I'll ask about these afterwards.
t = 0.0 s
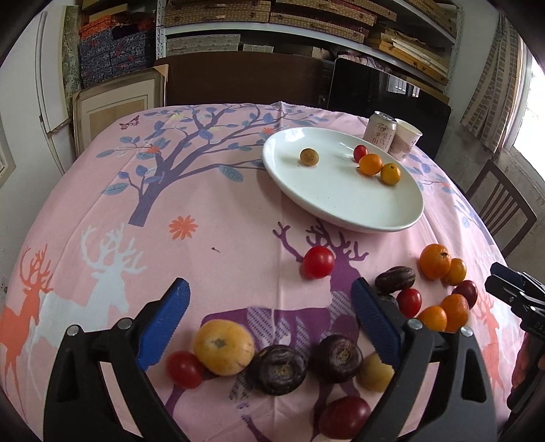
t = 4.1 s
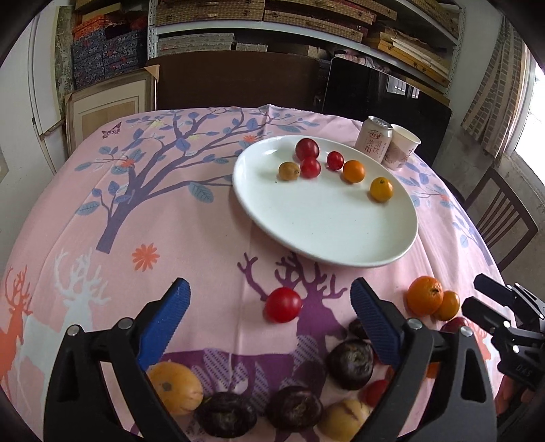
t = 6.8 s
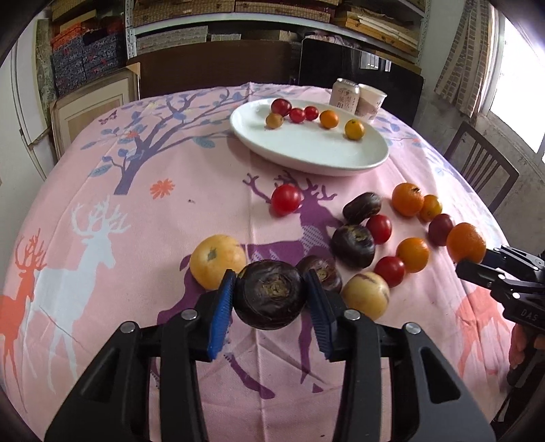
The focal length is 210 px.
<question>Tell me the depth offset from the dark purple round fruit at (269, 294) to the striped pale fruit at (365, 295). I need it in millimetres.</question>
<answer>How much farther the striped pale fruit at (365, 295) is than the dark purple round fruit at (269, 294) from the camera: 32 millimetres.</answer>
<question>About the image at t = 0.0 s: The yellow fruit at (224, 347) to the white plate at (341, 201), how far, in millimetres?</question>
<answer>The Euclidean distance from the yellow fruit at (224, 347) to the white plate at (341, 201) measures 224 millimetres.</answer>
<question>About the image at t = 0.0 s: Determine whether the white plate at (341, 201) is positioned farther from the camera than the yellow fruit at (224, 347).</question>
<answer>yes</answer>
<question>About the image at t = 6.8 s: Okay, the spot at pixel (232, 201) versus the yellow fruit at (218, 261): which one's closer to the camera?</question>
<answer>Of the spot at pixel (232, 201) and the yellow fruit at (218, 261), the lower depth value goes to the yellow fruit at (218, 261).</answer>
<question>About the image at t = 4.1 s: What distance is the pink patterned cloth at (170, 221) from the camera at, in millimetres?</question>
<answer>The pink patterned cloth at (170, 221) is at a depth of 222 millimetres.</answer>
